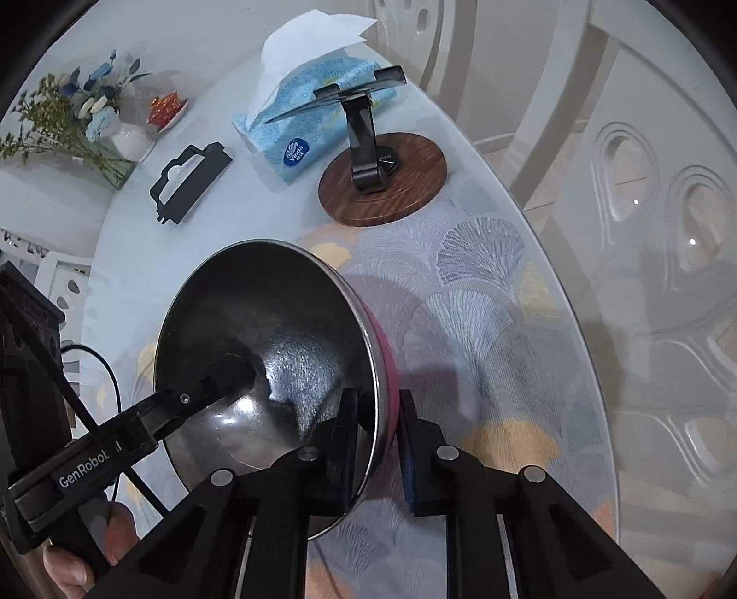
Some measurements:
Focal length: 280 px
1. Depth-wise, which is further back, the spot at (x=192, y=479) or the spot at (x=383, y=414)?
the spot at (x=192, y=479)
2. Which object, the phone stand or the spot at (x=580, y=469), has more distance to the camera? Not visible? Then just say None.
the phone stand
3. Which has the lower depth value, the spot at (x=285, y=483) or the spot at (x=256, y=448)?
the spot at (x=285, y=483)
